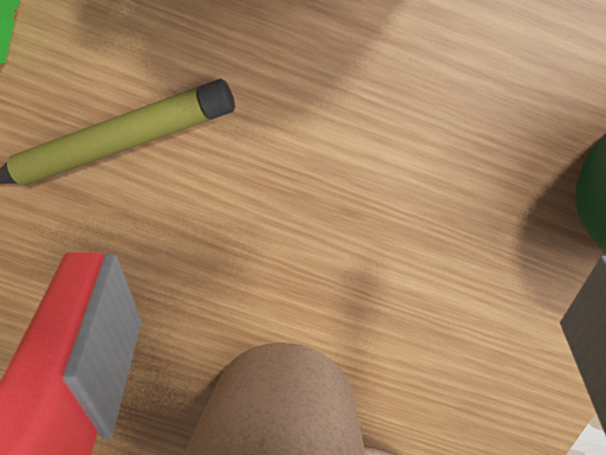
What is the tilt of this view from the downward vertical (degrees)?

21°

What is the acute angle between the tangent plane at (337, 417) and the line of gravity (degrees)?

5°

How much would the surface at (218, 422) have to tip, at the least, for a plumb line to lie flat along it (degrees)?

5°

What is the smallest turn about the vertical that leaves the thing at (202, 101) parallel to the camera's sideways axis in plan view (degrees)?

19°

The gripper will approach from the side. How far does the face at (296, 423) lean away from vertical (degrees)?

4°

